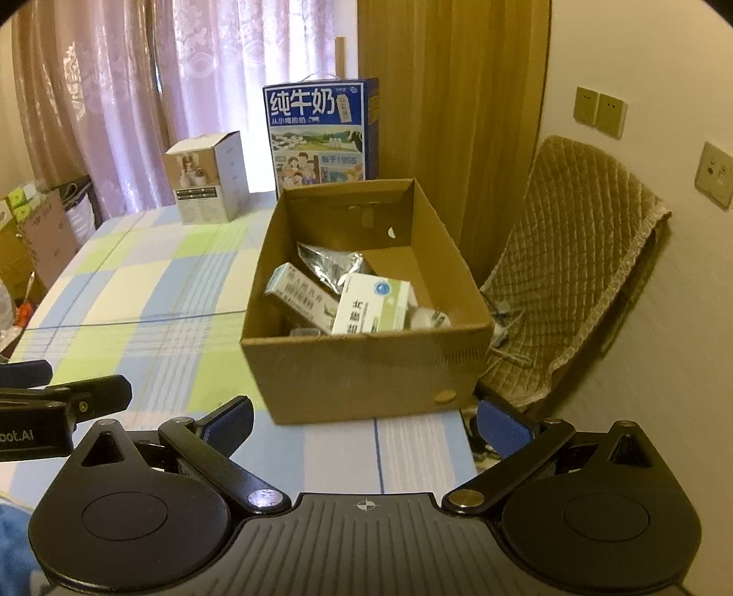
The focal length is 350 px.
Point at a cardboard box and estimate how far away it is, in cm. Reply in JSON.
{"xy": [388, 373], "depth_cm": 29.1}
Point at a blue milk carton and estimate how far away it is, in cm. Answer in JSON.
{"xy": [321, 125], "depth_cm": 60.1}
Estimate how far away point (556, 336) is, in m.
0.71
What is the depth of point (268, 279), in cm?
36.8
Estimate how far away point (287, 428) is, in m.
0.34
